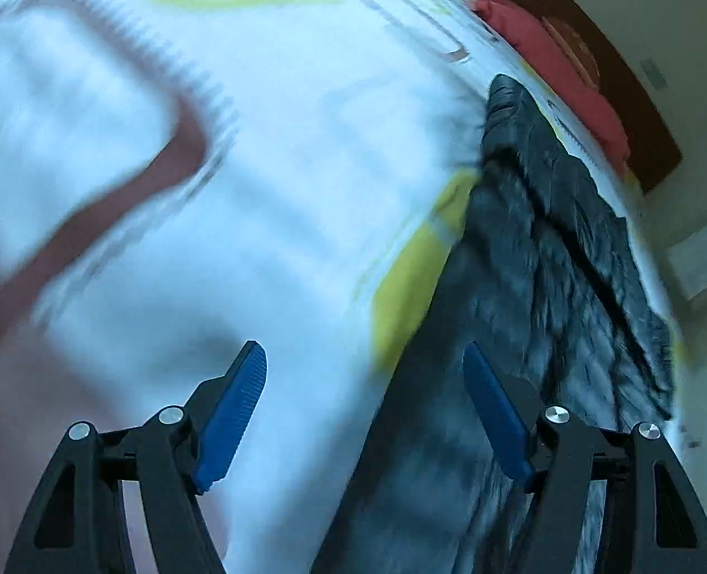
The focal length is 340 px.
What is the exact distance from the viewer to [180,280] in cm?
13.4

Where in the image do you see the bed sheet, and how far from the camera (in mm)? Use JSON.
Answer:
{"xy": [283, 123], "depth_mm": 191}

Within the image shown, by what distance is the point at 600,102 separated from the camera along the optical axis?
919mm

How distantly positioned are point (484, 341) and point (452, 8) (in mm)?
930

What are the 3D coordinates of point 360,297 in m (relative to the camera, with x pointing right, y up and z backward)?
(0.004, -0.005, -0.180)

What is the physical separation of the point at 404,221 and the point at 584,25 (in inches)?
67.08

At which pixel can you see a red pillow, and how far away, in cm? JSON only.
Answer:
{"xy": [561, 57], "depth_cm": 87.5}

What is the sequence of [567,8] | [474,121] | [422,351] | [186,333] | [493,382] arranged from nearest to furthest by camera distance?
[493,382] → [186,333] → [422,351] → [474,121] → [567,8]

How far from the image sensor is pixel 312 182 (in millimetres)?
188

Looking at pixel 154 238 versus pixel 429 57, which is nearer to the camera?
pixel 154 238

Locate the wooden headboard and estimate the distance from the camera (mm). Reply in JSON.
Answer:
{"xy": [639, 112], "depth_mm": 1067}

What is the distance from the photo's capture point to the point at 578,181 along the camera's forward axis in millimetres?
315

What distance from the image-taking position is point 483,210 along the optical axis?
0.722 ft

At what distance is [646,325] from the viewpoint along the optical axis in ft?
1.230

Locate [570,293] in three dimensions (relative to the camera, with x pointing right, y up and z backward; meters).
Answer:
(0.184, -0.009, -0.249)

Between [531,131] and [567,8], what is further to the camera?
[567,8]

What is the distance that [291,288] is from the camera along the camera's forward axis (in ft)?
0.529

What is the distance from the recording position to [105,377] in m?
0.103

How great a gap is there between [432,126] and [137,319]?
27.8 cm

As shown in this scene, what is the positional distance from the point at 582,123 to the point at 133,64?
51.27 inches

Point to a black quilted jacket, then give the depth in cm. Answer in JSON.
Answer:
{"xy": [561, 263], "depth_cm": 25.4}
